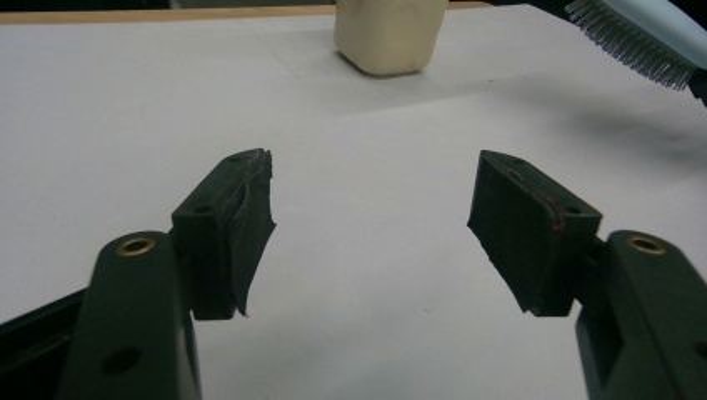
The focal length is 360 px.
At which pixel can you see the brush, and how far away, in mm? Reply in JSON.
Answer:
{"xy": [642, 42], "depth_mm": 280}

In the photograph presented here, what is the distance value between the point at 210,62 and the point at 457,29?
341 mm

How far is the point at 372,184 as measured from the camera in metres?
0.23

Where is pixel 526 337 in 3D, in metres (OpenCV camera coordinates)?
(0.078, 0.062, 0.164)

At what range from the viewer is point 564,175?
0.875 ft

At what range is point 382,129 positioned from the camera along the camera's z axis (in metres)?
0.28

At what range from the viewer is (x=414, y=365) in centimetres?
14.7

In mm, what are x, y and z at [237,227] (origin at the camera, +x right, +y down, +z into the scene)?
(-26, 6, 82)

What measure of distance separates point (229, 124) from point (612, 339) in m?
0.24

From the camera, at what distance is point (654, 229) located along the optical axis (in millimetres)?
237

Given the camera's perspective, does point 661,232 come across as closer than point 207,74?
Yes

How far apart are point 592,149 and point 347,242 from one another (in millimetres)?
243

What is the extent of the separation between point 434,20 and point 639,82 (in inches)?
12.60

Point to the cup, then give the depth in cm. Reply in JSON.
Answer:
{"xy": [387, 32], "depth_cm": 30.7}

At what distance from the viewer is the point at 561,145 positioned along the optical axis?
300 millimetres

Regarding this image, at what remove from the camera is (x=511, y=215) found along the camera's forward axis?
93mm

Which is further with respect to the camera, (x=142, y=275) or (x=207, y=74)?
(x=207, y=74)

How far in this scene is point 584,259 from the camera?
79mm

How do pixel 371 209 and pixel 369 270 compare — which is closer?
pixel 369 270
